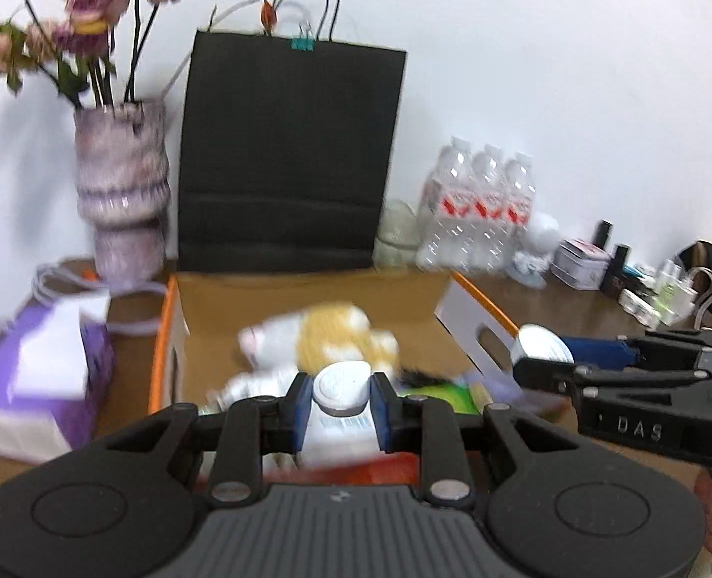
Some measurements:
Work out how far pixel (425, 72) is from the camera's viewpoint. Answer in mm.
Pixel (425, 72) has a depth from the camera of 493 mm.
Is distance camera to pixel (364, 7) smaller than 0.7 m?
Yep
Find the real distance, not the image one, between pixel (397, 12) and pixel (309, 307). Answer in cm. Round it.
A string stretched from pixel (397, 12) to pixel (309, 307) would measure 44 cm.
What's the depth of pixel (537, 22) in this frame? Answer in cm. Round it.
The distance between the lens and pixel (537, 22) is 47 cm.
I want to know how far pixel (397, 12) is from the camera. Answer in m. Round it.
From where the picture was taken, pixel (397, 12) is about 0.44 m away.
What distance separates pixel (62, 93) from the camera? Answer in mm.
In this image, the depth of pixel (62, 93) is roughly 283 mm.
